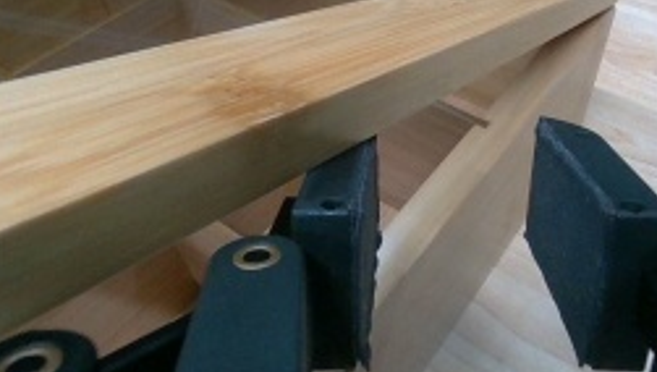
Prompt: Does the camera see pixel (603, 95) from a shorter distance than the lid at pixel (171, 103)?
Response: no

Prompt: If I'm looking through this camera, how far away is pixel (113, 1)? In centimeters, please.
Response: 26.7 centimeters

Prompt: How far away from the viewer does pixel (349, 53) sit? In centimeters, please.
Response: 9.5 centimeters

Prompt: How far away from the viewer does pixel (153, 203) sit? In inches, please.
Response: 2.7 inches

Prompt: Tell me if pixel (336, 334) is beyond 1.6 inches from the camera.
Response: yes

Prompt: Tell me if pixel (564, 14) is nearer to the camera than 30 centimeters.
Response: yes

